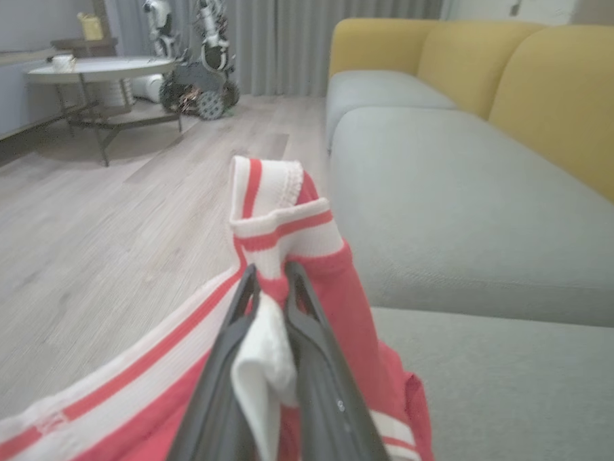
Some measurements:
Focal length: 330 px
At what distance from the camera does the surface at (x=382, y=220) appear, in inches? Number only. 25.0
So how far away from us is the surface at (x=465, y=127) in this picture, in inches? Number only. 44.8
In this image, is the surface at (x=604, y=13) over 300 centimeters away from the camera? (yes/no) No
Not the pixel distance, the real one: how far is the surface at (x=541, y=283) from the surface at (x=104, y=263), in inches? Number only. 43.1
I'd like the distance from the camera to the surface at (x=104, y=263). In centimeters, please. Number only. 99.0
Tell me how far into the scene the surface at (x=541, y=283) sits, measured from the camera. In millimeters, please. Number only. 518
